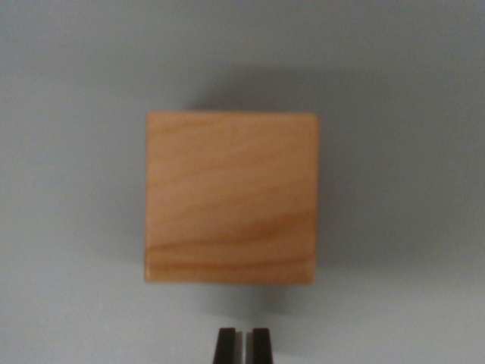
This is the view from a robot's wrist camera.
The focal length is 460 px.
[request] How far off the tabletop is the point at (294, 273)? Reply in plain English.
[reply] It's 1.6 in up.
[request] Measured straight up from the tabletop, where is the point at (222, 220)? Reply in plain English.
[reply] Its height is 1.7 in.
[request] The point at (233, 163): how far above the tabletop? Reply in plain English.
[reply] It's 1.6 in up.
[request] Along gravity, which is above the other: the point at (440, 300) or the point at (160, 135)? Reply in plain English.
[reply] The point at (160, 135) is higher.
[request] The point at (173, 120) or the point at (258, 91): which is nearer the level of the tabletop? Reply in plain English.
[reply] The point at (258, 91) is lower.
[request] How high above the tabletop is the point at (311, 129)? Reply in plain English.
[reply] Its height is 1.6 in.
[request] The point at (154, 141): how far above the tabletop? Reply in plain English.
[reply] It's 1.6 in up.
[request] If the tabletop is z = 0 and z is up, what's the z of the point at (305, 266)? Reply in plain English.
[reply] Its height is 1.6 in.
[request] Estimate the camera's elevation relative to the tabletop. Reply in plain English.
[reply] It's 6.2 in up.
